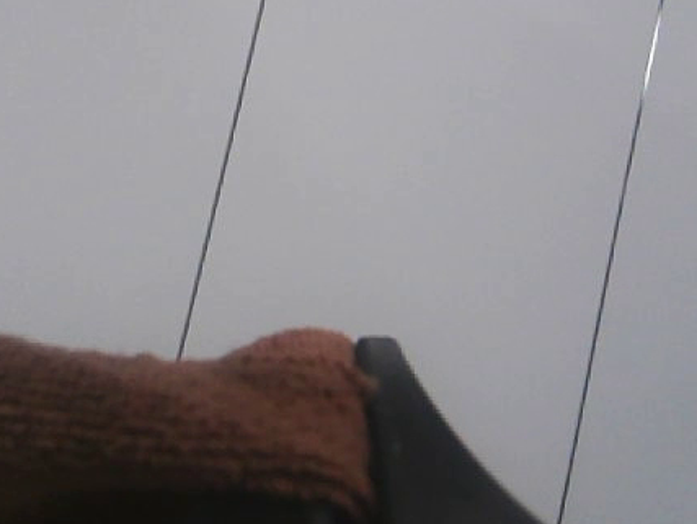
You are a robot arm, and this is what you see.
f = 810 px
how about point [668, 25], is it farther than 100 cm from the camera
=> no
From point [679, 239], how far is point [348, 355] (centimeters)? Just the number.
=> 63.9
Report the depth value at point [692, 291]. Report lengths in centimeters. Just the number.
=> 68.6
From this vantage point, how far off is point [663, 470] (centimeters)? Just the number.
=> 69.2
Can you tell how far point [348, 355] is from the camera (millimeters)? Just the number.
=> 110
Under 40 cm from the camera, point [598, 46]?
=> no
